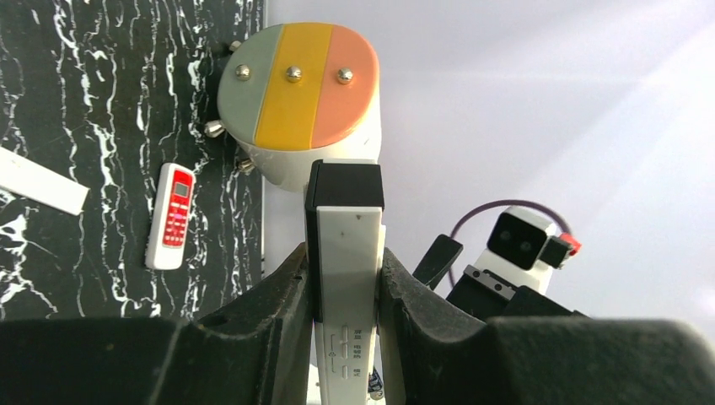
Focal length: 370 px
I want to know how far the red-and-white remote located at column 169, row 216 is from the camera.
Roughly 456 millimeters
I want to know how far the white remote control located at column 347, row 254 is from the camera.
Roughly 109 millimeters
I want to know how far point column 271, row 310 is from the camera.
Roughly 80 millimeters
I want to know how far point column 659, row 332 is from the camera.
Roughly 34 millimeters
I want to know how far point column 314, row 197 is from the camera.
Roughly 104 millimeters
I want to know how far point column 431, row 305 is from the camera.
Roughly 84 millimeters
